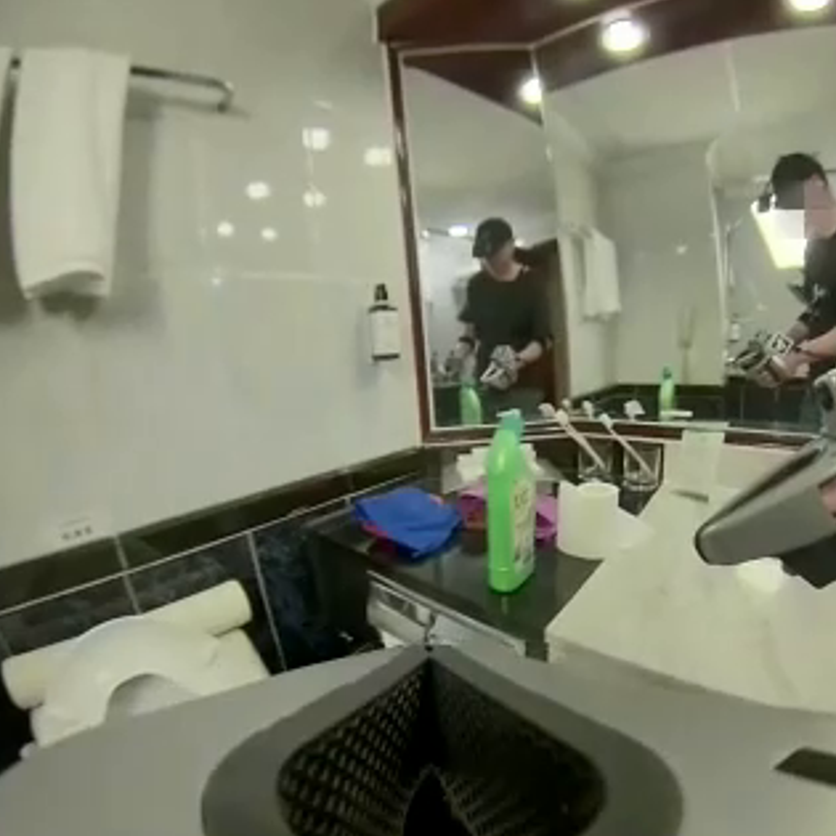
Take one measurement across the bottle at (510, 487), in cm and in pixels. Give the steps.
True span ≈ 23.9 cm
Edges: (510, 412), (510, 590)
Apparent span = 590 − 412 = 178 px
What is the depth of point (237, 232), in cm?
64.2
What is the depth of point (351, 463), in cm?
86.6
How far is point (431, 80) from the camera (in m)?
0.887
